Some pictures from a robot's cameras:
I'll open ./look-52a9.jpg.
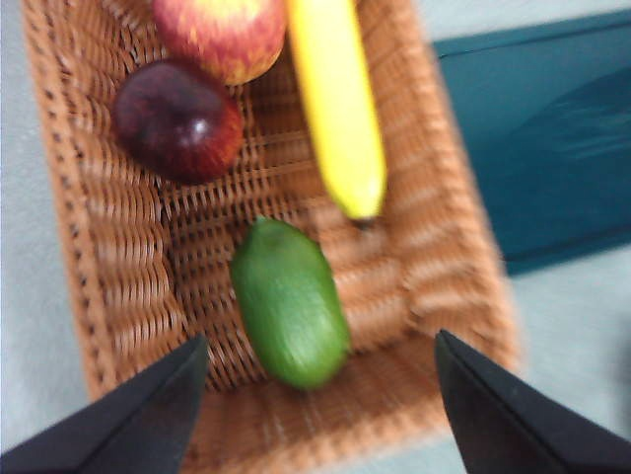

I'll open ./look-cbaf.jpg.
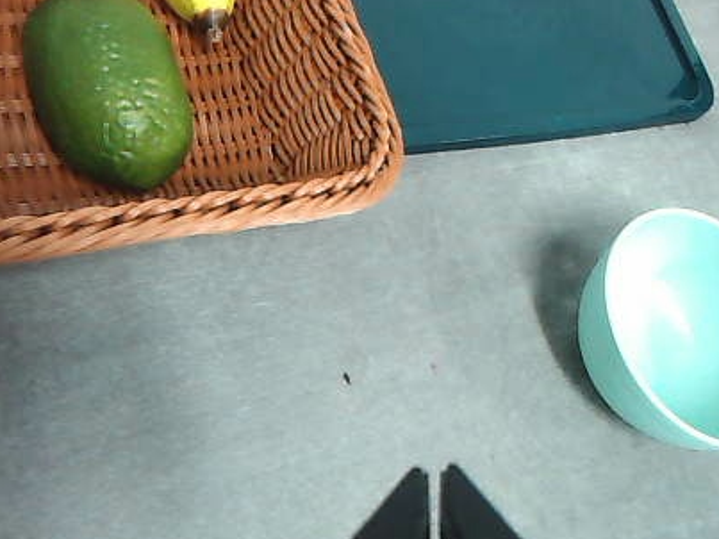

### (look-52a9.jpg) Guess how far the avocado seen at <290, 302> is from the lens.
20.9 centimeters, roughly.

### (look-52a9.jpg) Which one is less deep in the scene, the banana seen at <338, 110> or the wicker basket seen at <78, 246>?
the wicker basket

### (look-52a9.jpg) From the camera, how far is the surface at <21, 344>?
Its depth is about 25.4 centimeters.

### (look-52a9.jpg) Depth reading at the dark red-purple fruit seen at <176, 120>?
Close to 21.3 centimeters.

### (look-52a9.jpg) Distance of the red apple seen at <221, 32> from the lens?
About 22.3 centimeters from the camera.

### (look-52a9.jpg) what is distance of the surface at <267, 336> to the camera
I'd say 21.1 centimeters.

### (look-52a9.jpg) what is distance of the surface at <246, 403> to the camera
23.6 centimeters, roughly.

